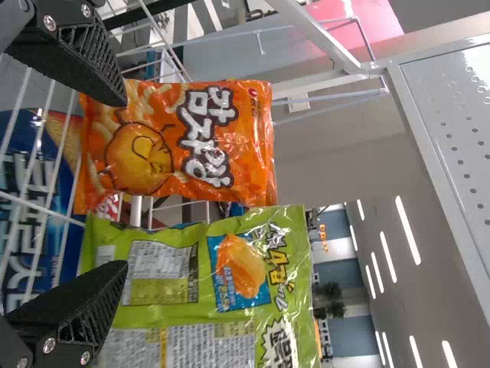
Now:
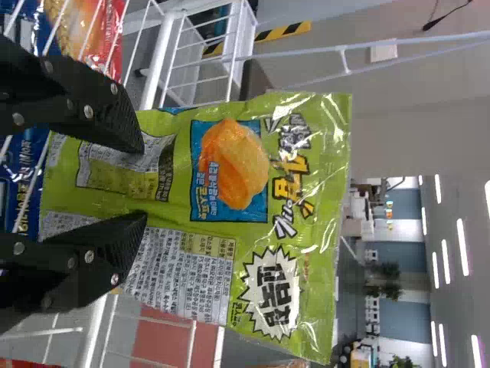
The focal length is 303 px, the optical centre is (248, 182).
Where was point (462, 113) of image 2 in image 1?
[366, 151]
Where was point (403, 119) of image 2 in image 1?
[323, 160]
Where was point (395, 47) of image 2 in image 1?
[308, 102]
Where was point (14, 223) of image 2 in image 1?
hidden
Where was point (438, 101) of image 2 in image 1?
[347, 143]
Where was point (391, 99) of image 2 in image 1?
[311, 144]
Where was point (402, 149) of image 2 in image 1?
[326, 184]
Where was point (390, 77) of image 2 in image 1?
[308, 126]
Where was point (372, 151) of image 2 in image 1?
[301, 188]
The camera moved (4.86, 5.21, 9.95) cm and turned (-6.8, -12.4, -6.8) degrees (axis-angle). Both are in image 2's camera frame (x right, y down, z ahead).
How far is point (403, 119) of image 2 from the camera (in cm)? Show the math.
Match in image 1: (323, 160)
Lens distortion: small
With the camera's turn undone = (323, 160) rotated by (6.8, 12.4, 6.8) degrees = (404, 134)
Disparity in y = 134 - 119 = 15 px
Pixels from centre = 134 - 182 = -48 px
Depth = (focal length * move down - pixels from centre * move ahead) / disparity = (303 * 5.21 - (-48) * 9.95) / 15 = (1578.63 - (-477.6)) / 15 = 2056.23 / 15 = 137.1 cm
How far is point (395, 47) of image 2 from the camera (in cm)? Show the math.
Match in image 1: (308, 102)
Lens distortion: small
With the camera's turn undone = (308, 102) rotated by (6.8, 12.4, 6.8) degrees = (397, 67)
Disparity in y = 67 - 47 = 20 px
Pixels from centre = 67 - 182 = -115 px
Depth = (focal length * move down - pixels from centre * move ahead) / disparity = (303 * 5.21 - (-115) * 9.95) / 20 = (1578.63 - (-1144.25)) / 20 = 2722.88 / 20 = 136.1 cm
